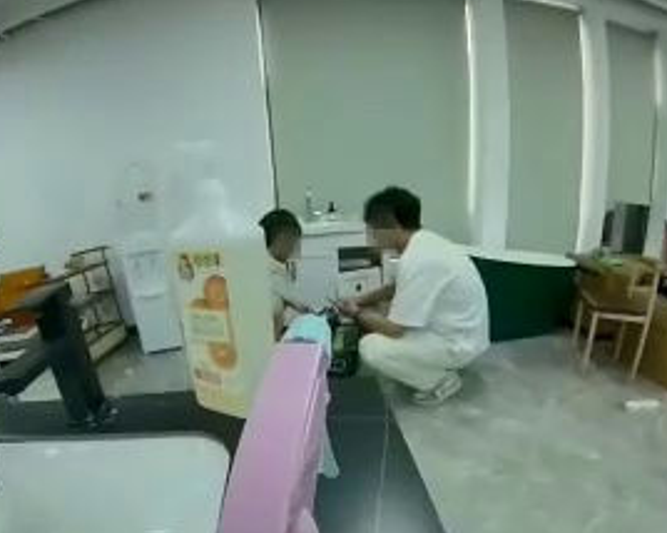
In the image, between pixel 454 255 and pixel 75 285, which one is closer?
pixel 454 255

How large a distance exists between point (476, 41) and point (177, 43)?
2046mm

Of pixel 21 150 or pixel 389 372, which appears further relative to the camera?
pixel 21 150

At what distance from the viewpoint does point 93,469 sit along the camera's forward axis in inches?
11.94

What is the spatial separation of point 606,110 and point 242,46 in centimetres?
273.2

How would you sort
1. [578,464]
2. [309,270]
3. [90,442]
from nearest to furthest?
[90,442] < [578,464] < [309,270]

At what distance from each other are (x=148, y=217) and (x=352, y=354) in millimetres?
1619

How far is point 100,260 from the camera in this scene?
2521 mm

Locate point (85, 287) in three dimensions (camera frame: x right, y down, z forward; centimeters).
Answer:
(-184.1, 8.8, 249.5)

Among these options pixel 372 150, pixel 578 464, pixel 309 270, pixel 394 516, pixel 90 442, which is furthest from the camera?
pixel 372 150

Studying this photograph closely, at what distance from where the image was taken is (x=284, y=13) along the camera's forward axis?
2.49m

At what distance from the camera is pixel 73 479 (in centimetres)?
28.8

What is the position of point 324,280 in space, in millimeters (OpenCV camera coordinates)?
(-53, 82, 2336)

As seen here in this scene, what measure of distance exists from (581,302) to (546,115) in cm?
150.3

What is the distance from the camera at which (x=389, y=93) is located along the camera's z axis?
8.796 ft

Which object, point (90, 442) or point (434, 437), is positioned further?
point (434, 437)

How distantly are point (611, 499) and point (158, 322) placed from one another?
2.67 m

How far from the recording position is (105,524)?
0.25 metres

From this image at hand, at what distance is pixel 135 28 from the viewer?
2351 millimetres

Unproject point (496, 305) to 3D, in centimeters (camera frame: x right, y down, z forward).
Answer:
(104.9, 21.9, 233.9)

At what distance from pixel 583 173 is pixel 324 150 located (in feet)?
6.85

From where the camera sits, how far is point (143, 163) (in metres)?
2.55

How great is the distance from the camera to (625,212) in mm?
2982
